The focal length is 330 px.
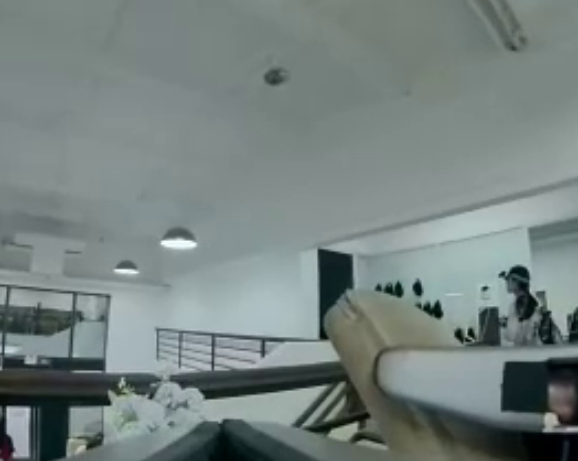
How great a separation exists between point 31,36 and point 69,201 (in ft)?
9.792

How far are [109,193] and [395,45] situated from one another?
13.498ft

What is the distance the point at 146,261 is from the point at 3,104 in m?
4.428

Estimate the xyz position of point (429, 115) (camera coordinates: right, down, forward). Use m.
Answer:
(1.355, -1.085, 3.122)

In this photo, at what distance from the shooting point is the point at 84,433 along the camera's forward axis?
5607 millimetres

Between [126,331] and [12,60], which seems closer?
[12,60]

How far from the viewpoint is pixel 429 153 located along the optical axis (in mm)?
3092

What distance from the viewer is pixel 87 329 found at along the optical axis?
6109 mm

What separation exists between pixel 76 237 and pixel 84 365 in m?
2.879

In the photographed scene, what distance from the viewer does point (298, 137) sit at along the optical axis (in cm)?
394.9

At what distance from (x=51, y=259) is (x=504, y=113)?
22.008 feet

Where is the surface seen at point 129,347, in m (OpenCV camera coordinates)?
(-3.470, 2.622, 6.508)

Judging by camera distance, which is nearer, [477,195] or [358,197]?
[477,195]

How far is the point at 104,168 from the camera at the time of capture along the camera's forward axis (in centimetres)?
393.9

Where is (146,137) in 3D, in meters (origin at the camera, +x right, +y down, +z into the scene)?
(-1.623, -1.115, 3.581)

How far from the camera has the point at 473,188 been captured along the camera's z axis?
2777 millimetres

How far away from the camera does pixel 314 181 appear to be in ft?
13.018

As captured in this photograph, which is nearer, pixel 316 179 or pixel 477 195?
pixel 477 195

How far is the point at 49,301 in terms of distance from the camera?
5733 millimetres

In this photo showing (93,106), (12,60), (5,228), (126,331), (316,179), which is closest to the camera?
(12,60)

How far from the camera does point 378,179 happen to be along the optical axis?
3.415 meters

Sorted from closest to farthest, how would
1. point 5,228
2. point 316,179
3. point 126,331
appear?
point 316,179, point 5,228, point 126,331

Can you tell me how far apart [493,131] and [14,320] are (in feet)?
26.820
